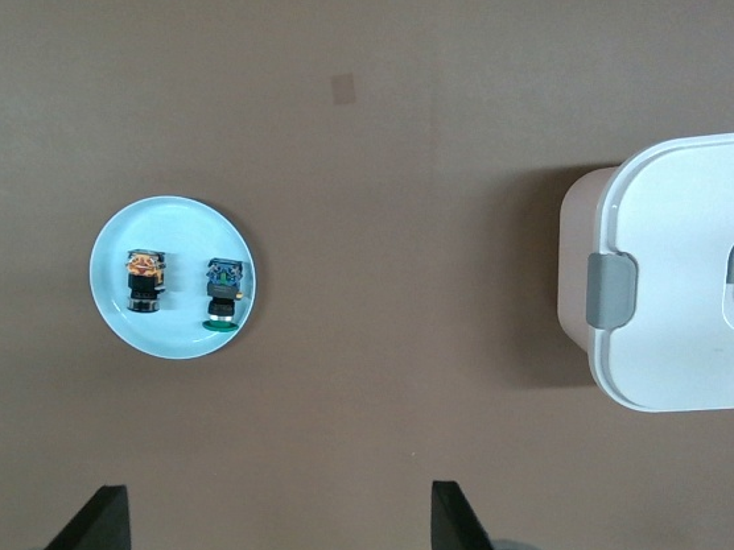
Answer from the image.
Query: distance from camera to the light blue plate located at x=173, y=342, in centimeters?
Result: Somewhere near 59.8 centimeters.
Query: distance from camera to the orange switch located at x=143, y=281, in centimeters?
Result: Somewhere near 55.3 centimeters.
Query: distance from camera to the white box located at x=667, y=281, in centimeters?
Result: Somewhere near 40.8 centimeters.
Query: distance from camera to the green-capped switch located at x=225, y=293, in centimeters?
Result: Somewhere near 55.6 centimeters.
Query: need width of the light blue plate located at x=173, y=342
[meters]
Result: Somewhere near 0.185 meters.
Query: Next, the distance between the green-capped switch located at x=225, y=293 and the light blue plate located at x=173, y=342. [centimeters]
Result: The distance is about 9.8 centimeters.
